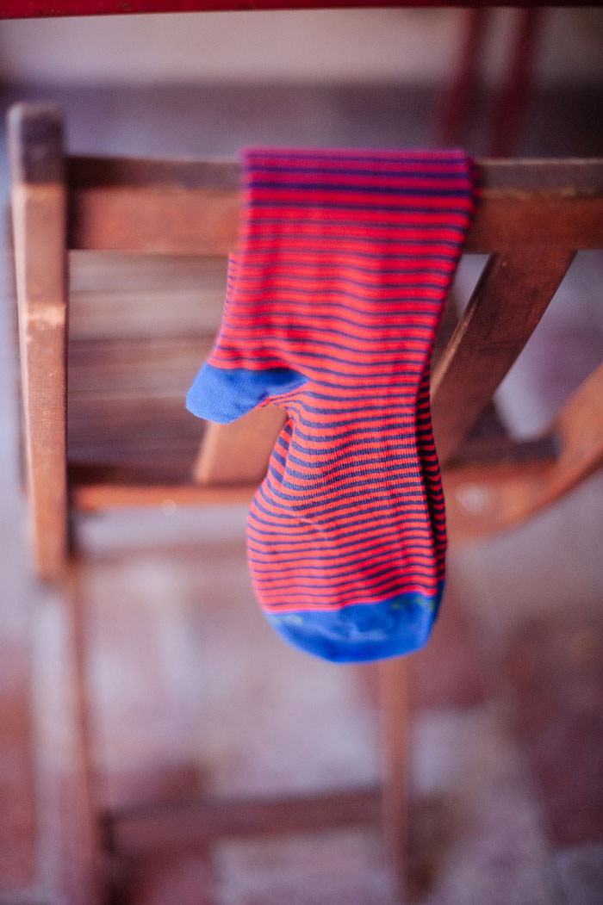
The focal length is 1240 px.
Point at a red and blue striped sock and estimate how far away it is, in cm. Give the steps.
Pixel: (343, 388)
Edge pixels: (343, 153), (343, 660)
Size in pixels = 660 − 153 = 507 px
Real size ≈ 22.0 cm
Depth = focal length × real size / size in pixels = 1240 × 22.0 / 507 = 53.8 cm
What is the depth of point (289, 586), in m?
0.65
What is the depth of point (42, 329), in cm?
52.6
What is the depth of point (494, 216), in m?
0.50
